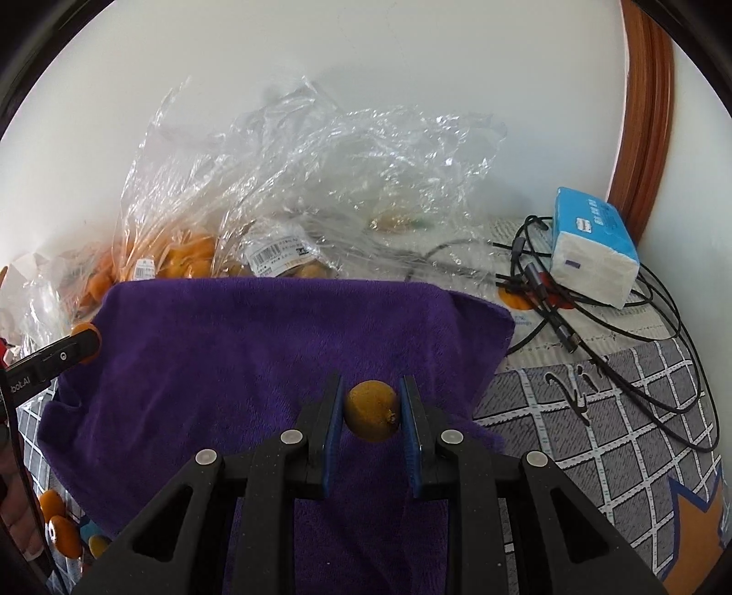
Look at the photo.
(1) Does the spot at (220, 137) lie farther from the camera than the spot at (162, 461)?
Options: Yes | No
Solution: Yes
(2) Camera-to-spot at (563, 115) range?
Options: 40 cm | 22 cm | 12 cm | 7 cm
Solution: 22 cm
(3) Roughly how far is the spot at (220, 137) from the spot at (162, 461) in the actual scene?
Options: 136 cm | 29 cm | 63 cm
Solution: 29 cm
(4) how far between the spot at (563, 115) and the spot at (291, 450)
Options: 77 cm | 22 cm | 146 cm | 41 cm
Solution: 41 cm
(5) Is it the case that the spot at (291, 450) is closer to the camera than the spot at (205, 129)?
Options: No | Yes
Solution: Yes
(6) i need the depth for the spot at (360, 359)
Options: 12 cm | 18 cm
Solution: 18 cm
(7) Camera distance of the spot at (521, 198)?
Options: 30 cm | 14 cm
Solution: 30 cm
(8) For the log: distance between the spot at (360, 359) and the spot at (205, 129)?
Options: 14 cm | 52 cm | 27 cm
Solution: 27 cm
